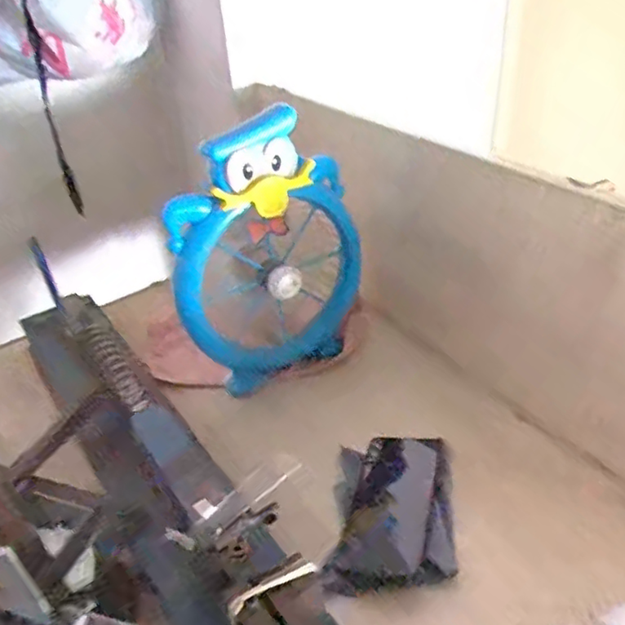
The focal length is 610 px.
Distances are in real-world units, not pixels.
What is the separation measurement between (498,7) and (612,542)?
1316 mm

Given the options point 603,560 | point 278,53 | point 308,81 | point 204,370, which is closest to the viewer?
point 603,560

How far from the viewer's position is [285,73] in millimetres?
1068

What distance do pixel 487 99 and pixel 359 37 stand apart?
0.49 metres

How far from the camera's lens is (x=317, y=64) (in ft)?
3.77

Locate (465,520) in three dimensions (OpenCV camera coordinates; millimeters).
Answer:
(145, 196, 579)

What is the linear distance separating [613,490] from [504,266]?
0.22 metres

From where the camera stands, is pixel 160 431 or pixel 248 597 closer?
pixel 248 597

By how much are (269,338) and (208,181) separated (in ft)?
0.74

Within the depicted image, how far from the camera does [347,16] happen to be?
117.6 centimetres

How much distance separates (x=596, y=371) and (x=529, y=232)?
14.0 centimetres

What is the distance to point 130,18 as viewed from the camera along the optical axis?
2.870 ft

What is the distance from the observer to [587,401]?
569 mm

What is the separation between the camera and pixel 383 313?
0.76 m

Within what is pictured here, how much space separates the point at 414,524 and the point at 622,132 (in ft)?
6.79

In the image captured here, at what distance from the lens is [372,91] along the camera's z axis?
1.33 meters

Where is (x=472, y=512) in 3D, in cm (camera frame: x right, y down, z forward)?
(15.2, 19.1, 58.2)

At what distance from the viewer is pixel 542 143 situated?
2.12m

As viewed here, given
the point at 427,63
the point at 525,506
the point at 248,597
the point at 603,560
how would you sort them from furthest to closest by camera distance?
1. the point at 427,63
2. the point at 525,506
3. the point at 603,560
4. the point at 248,597

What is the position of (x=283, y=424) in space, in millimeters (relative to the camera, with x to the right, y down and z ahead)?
(-36, 138, 754)

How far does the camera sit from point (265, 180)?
0.63 m

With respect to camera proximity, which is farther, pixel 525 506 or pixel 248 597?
pixel 525 506
